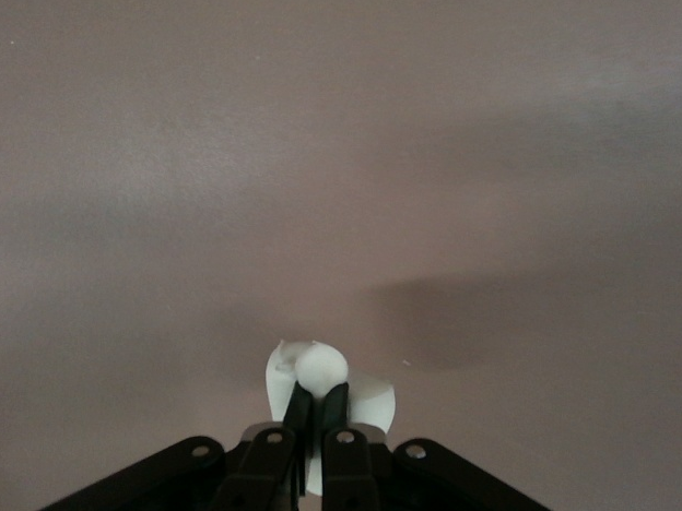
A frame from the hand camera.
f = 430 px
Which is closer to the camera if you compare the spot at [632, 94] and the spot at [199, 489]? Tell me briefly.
The spot at [199, 489] is nearer the lens.
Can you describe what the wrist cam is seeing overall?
A black two-finger gripper comes in from the bottom edge with its jaws close together around a soft-looking white object. Behind it is a plain brownish-grey surface with soft shadows and faint glare. Nothing else is lying on the surface apart from a few tiny specks.
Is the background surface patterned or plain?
Plain, with a slight sheen
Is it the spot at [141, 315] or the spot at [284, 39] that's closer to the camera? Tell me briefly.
The spot at [284, 39] is the nearer one.
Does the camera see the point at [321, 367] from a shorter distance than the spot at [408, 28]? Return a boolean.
true
